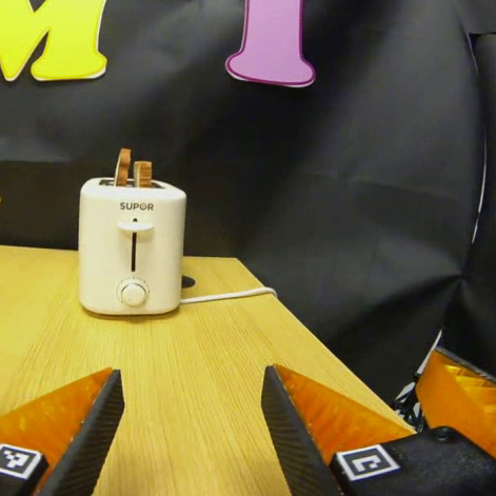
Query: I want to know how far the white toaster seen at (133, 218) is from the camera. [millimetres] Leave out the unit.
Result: 342
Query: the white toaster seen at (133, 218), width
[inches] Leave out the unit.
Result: 4.6
